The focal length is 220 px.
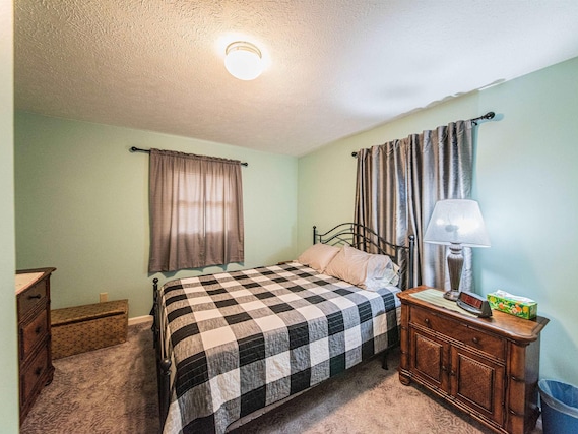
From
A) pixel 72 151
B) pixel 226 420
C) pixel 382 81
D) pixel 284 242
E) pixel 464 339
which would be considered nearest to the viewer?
pixel 226 420

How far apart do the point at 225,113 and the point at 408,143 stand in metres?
1.93

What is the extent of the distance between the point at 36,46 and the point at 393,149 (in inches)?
116

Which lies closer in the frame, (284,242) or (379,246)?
(379,246)

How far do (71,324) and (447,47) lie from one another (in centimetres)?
379

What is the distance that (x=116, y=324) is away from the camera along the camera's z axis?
2299 mm

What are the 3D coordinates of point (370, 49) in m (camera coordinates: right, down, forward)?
(0.51, -1.06, 1.42)

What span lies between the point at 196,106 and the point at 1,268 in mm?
2036

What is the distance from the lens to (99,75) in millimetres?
1695

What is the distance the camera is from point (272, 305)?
5.69ft

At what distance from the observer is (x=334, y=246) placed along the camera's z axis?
2995mm

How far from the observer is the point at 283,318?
1535mm

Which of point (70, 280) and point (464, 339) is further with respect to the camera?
point (70, 280)

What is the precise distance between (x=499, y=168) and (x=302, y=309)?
191cm

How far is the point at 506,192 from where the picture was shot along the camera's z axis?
175 cm

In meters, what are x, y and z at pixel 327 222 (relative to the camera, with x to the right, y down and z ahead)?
(0.58, 0.08, 3.40)

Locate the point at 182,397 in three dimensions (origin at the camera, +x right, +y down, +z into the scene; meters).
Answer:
(-0.53, 0.90, 1.10)

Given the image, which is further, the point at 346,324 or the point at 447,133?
the point at 447,133

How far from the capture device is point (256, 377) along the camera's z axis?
1314mm

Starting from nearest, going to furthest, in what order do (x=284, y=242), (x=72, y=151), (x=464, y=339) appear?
(x=464, y=339), (x=72, y=151), (x=284, y=242)

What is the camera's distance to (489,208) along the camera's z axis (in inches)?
72.3

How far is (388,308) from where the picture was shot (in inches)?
77.3

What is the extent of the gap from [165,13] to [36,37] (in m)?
0.87
